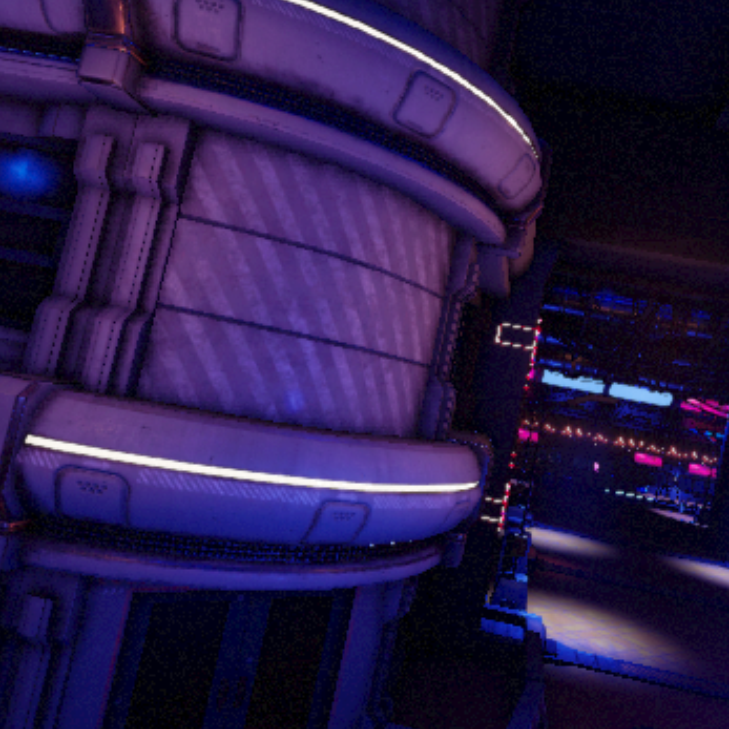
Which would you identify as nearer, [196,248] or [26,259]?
[196,248]

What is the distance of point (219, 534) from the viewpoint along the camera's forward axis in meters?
6.97

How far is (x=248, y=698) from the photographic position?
28.5 ft

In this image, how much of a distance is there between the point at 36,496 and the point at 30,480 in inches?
7.2

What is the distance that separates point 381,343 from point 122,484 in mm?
3319

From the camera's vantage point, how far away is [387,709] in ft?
32.9

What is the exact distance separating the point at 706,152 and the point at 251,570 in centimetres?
1284

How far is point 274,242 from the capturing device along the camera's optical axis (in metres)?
7.76

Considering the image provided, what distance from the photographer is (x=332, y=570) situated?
7635 millimetres

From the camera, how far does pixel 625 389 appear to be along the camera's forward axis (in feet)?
155

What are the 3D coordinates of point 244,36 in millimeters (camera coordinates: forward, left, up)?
(6820, 1129, 3250)

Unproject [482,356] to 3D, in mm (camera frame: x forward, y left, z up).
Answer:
(14759, -2694, 200)

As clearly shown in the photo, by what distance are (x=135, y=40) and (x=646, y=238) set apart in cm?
1072

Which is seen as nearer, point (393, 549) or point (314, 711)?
point (393, 549)

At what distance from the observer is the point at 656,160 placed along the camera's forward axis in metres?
14.0

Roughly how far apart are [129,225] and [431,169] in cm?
336

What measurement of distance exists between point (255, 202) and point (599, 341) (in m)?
13.6

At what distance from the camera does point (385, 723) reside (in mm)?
9581

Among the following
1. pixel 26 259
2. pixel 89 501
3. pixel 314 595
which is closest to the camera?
pixel 89 501

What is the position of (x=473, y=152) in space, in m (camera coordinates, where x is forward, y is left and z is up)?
(8.00, -1.37, 2.59)

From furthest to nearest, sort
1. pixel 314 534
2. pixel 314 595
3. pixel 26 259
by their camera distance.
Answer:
pixel 314 595 > pixel 26 259 > pixel 314 534

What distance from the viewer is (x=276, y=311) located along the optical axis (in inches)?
306

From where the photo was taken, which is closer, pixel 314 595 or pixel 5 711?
pixel 5 711
